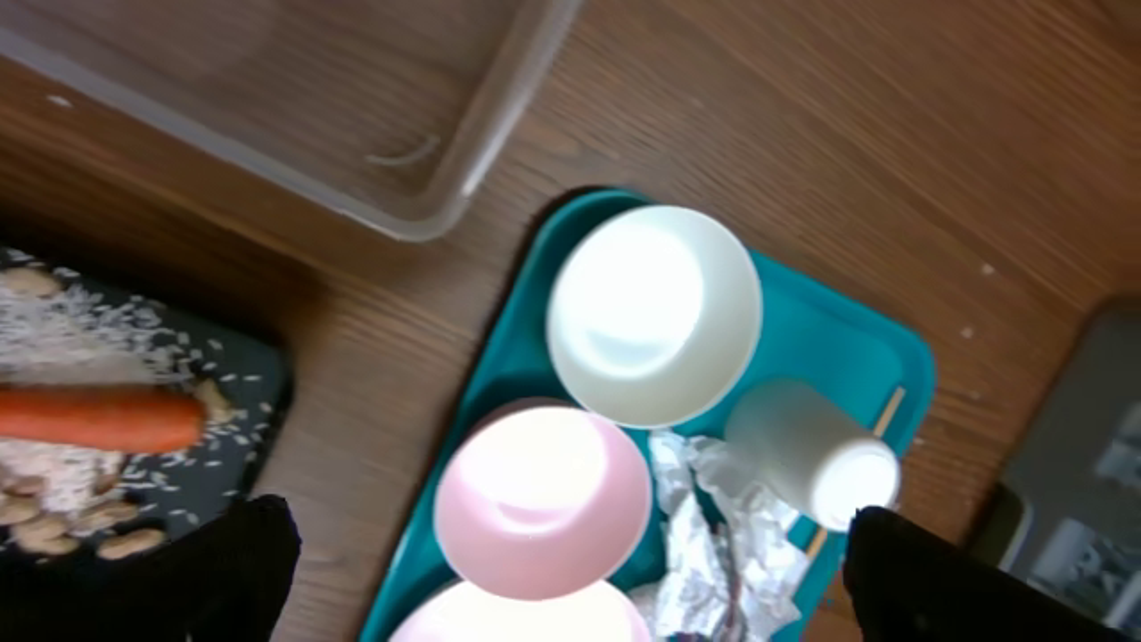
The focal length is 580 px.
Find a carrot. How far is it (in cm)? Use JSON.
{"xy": [98, 419], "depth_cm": 27.1}
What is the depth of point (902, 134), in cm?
36.7
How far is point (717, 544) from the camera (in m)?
0.359
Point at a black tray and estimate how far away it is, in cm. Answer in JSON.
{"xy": [239, 368], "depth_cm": 30.4}
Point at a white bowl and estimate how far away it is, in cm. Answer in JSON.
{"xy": [653, 318], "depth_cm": 34.6}
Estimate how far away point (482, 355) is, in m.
0.338
